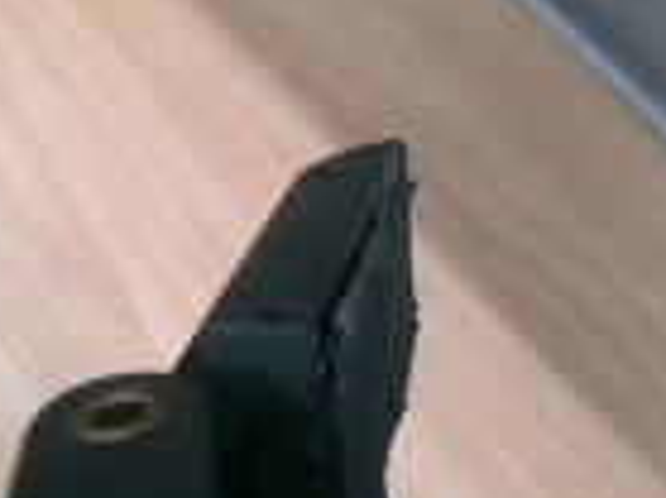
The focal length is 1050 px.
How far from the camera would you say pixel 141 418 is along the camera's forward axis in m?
0.074

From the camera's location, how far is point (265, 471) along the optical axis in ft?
0.257

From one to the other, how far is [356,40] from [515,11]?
0.059 meters

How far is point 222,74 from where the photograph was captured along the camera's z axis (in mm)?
395

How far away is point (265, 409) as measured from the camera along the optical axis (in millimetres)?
77

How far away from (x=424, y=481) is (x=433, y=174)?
10.4 centimetres

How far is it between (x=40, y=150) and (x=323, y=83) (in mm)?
104

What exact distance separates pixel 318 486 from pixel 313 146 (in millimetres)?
309

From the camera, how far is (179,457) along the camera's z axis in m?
0.070

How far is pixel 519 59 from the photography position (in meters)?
0.372

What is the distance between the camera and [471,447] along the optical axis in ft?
1.148

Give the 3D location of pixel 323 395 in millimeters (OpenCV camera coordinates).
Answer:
(0, 10, 76)

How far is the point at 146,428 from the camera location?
0.240ft

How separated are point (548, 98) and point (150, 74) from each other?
0.147 meters

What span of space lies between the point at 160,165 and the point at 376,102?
8.0 centimetres

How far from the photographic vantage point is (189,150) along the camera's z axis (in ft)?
1.284

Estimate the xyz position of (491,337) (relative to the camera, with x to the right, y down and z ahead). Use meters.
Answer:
(0.054, 0.030, 0.355)

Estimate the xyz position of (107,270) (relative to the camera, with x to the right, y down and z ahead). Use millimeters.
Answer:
(-75, 6, 388)
